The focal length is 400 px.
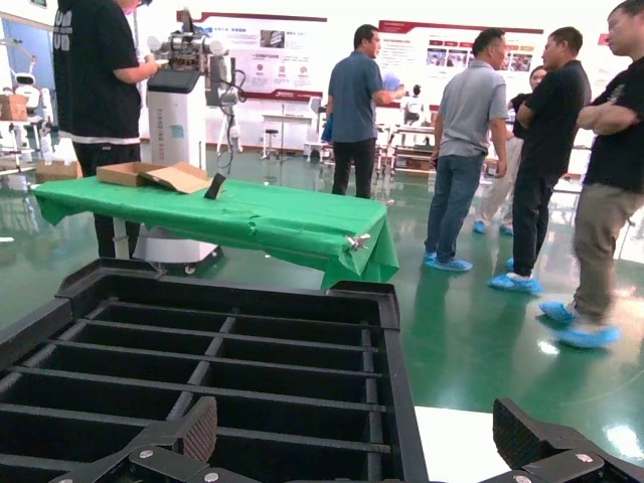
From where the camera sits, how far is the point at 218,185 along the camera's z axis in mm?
1422

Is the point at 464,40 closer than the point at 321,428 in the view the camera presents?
No

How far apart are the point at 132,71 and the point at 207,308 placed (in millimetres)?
1787

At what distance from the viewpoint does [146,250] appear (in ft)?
7.64

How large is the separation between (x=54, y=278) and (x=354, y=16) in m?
6.32

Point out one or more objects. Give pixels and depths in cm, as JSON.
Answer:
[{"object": "green-covered table", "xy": [231, 216], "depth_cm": 120.5}]

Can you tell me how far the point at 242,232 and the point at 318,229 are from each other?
0.22 m

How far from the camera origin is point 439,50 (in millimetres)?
6599

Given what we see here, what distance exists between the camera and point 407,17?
6.54 meters

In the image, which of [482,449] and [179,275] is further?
[179,275]

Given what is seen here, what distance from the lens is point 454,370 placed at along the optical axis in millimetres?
1749

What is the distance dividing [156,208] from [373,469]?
1174mm

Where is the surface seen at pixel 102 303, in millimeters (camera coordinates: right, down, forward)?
(-224, 60, 394)

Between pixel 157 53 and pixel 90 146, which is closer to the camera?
pixel 90 146

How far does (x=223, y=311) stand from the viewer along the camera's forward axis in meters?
0.40

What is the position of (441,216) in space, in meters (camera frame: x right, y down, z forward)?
(0.845, -0.195, 2.850)

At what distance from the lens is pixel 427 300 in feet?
7.81

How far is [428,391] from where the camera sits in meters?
1.61
